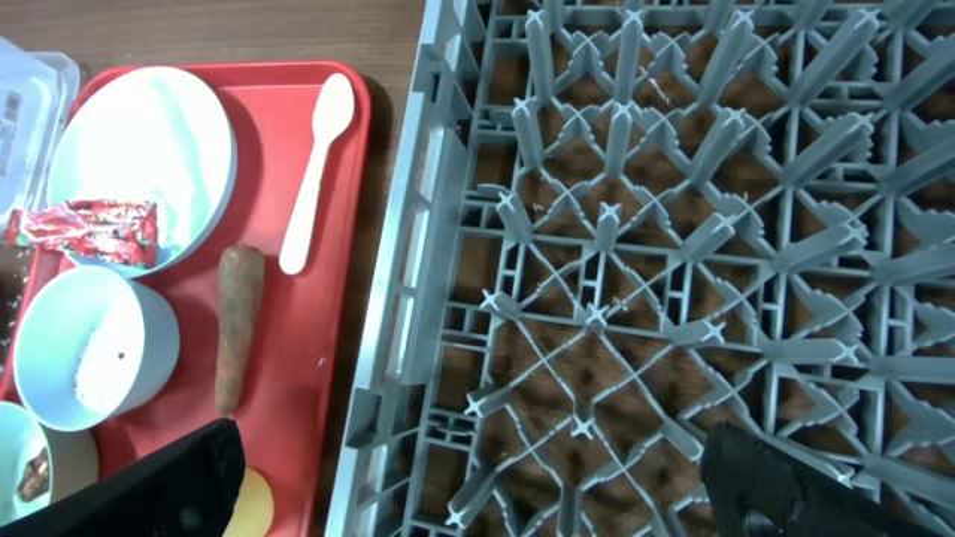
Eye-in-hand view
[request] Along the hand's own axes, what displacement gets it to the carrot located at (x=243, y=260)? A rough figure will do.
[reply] Move the gripper 7 inches to the left, 3 inches down and 10 inches forward.
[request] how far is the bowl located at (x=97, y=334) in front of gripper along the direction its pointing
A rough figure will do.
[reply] About 10 inches, forward only.
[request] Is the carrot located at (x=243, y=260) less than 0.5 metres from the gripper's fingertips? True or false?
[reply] True.
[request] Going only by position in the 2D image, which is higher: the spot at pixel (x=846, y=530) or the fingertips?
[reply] The fingertips are higher in the 2D image.
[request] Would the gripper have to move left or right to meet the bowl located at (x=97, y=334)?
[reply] It's left for the bowl located at (x=97, y=334).
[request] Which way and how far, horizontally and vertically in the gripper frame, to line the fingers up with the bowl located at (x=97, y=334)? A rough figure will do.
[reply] The alignment correction needed for the bowl located at (x=97, y=334) in the gripper frame is 12 inches to the left and 5 inches down.
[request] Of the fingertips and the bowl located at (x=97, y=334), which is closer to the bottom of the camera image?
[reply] The fingertips are closer to the bottom edge than the bowl located at (x=97, y=334).
